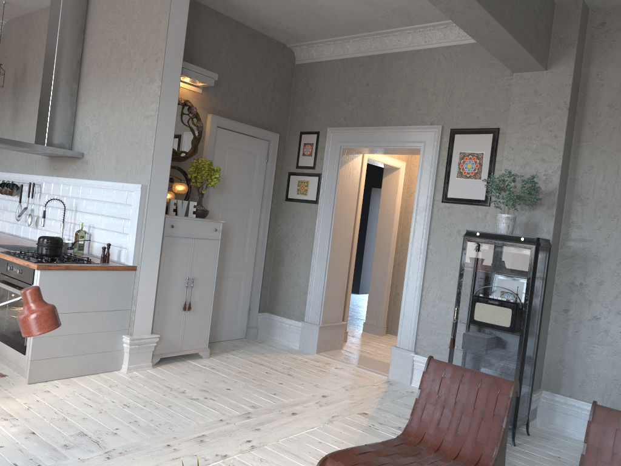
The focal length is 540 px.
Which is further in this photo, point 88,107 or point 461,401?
point 88,107

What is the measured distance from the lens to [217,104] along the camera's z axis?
5328 mm

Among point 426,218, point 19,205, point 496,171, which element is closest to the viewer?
point 496,171

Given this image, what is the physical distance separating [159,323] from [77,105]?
2.28 meters

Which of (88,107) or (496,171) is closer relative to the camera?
(496,171)

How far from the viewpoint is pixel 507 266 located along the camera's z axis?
3.86m

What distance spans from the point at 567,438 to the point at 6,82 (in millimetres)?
6803

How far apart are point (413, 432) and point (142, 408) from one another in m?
1.88

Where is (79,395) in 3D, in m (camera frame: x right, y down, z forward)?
(-1.75, 1.12, 3.71)

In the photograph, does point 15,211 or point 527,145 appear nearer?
point 527,145

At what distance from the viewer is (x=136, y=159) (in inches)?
175

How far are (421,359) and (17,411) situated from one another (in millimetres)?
3158

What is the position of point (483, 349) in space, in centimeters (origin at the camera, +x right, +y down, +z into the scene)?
(110, 85, 393)

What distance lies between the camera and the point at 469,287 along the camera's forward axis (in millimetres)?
4025

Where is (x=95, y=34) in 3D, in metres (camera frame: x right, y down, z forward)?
(-2.22, -1.85, 5.01)

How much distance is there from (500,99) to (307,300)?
279cm

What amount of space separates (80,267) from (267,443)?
6.32 ft

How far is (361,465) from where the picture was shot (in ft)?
7.65

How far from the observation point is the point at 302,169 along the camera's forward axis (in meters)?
5.96

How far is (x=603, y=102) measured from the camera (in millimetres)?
4107

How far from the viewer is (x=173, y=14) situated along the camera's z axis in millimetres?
4326

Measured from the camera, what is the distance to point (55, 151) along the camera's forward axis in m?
4.81

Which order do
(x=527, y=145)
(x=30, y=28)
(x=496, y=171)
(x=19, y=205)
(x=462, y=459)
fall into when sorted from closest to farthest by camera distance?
(x=462, y=459), (x=527, y=145), (x=496, y=171), (x=19, y=205), (x=30, y=28)
